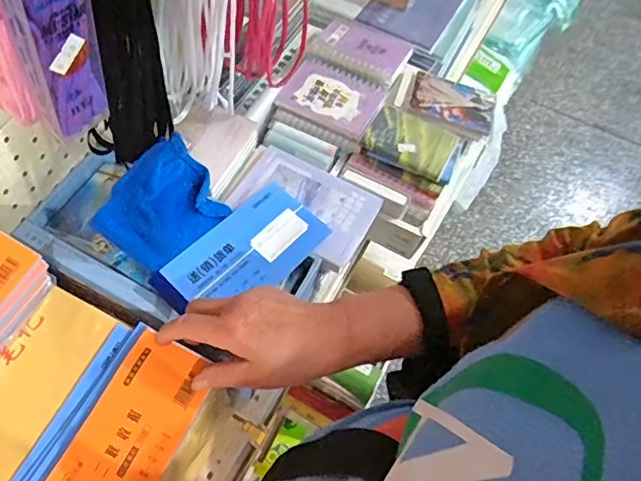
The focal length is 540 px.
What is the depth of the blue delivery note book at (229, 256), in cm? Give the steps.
Edge pixels: (175, 311), (305, 208)
Physical size: about 16.2 cm
Apparent size = sqrt((305 - 175)^2 + (311 - 208)^2) = 166 px
Distance from the camera = focal length * physical size / apparent size = 540 * 16.2 / 166 = 52.7 cm
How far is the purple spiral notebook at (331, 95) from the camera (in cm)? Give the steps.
Edge pixels: (289, 79), (374, 118)
Physical size: about 11.5 cm
Apparent size = sqrt((374 - 289)^2 + (118 - 79)^2) = 94 px
Distance from the camera = focal length * physical size / apparent size = 540 * 11.5 / 94 = 66.1 cm
